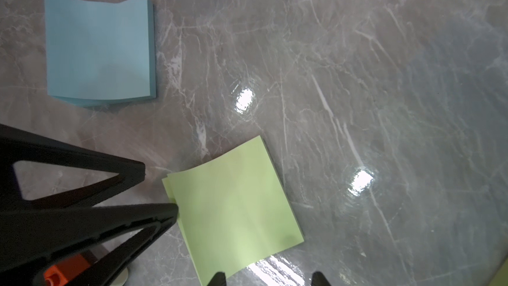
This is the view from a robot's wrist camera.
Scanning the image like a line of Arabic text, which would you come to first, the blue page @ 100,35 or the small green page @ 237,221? the small green page
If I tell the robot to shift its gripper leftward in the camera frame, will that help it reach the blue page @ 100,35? yes
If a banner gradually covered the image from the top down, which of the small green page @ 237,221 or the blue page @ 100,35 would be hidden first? the blue page
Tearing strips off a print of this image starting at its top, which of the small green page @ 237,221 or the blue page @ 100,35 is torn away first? the blue page
